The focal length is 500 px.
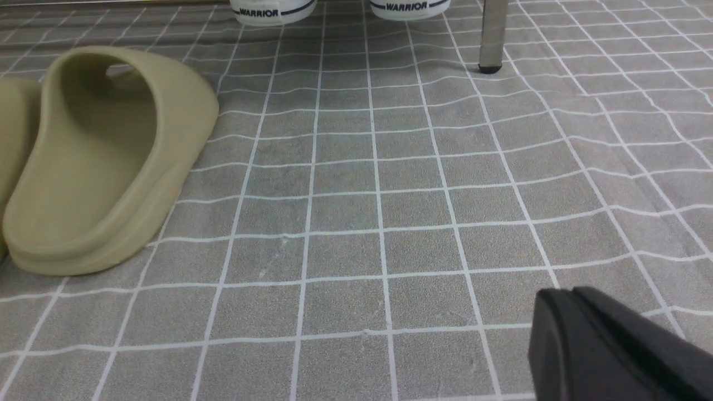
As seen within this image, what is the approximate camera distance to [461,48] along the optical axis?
52.9 cm

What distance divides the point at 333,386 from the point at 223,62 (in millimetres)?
394

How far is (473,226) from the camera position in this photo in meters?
0.327

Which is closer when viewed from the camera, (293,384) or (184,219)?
(293,384)

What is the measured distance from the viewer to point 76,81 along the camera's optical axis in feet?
1.267

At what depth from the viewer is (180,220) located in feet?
1.131

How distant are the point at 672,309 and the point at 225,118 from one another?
14.17 inches

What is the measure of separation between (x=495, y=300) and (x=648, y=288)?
8.6cm

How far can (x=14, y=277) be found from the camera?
31.5 centimetres

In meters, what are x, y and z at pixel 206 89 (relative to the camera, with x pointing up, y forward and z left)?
(0.103, 0.432, 0.137)

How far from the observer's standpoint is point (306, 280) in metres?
0.299

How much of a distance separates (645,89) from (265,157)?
1.099 ft

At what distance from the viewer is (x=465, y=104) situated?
0.444 metres

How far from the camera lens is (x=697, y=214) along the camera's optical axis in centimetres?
32.6

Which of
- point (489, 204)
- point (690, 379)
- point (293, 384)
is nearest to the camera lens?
point (690, 379)

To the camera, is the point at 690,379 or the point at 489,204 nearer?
the point at 690,379

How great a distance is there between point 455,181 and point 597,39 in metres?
0.285

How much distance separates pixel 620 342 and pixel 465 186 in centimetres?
27.4

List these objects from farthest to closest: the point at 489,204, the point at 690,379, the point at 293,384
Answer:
the point at 489,204 > the point at 293,384 > the point at 690,379

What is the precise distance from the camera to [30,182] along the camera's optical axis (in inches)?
13.02

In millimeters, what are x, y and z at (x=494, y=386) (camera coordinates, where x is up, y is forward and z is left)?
(-85, 244, -61)

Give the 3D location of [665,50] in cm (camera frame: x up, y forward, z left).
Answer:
(15.7, 50.0, -29.4)

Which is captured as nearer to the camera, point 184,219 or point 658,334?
point 658,334
